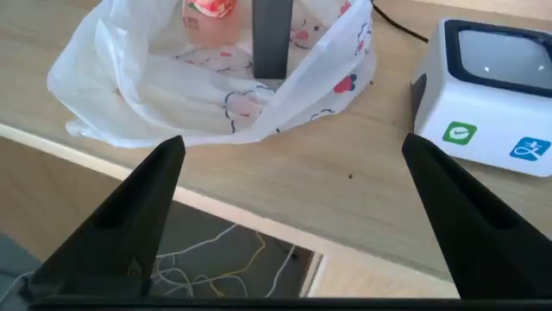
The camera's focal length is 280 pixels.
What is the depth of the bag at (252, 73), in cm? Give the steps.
Actual span ~ 28.3 cm
Endpoints: (48, 73), (373, 73)
Span in the image = 373 - 48 = 325 px
Depth = focal length * actual span / span in the image = 280 * 28.3 / 325 = 24.4 cm
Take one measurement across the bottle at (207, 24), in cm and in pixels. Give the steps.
Actual span ~ 6.4 cm
Endpoints: (185, 24), (239, 24)
Span in the image = 239 - 185 = 54 px
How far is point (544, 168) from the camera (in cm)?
20.3
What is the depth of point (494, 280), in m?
0.072
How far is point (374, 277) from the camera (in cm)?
19.4
